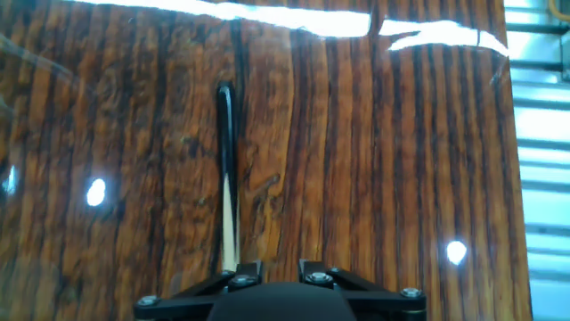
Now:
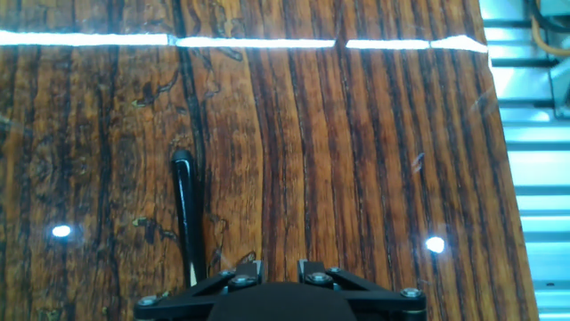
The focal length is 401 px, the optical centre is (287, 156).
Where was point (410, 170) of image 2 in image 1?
[423, 117]
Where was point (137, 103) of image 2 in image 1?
[191, 40]
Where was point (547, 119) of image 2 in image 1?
[555, 80]
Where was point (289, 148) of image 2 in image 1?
[316, 88]
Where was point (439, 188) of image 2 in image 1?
[448, 134]
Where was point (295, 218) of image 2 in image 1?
[316, 150]
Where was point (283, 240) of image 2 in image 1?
[305, 165]
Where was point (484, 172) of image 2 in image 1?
[491, 123]
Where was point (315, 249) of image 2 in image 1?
[331, 177]
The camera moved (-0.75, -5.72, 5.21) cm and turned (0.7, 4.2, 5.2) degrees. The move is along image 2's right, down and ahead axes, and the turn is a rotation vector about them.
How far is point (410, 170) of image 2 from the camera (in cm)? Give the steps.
In image 1: (423, 117)
Lens distortion: small
Corrected for the turn = (423, 117) rotated by (-0.7, -4.2, -5.2) degrees = (387, 112)
Shift in y = 112 - 170 = -58 px
Pixels from centre = 112 - 156 = -44 px
Depth = (focal length * move down - pixels from centre * move ahead) / shift = (401 * (-5.72) - (-44) * 5.21) / (-58) = (-2293.72 - (-229.24)) / (-58) = -2064.48 / (-58) = 35.6 cm
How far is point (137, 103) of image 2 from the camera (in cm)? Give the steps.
In image 1: (191, 40)
Lens distortion: small
Corrected for the turn = (191, 40) rotated by (-0.7, -4.2, -5.2) degrees = (150, 54)
Shift in y = 54 - 103 = -49 px
Pixels from centre = 54 - 156 = -102 px
Depth = (focal length * move down - pixels from centre * move ahead) / shift = (401 * (-5.72) - (-102) * 5.21) / (-49) = (-2293.72 - (-531.42)) / (-49) = -1762.3 / (-49) = 36.0 cm
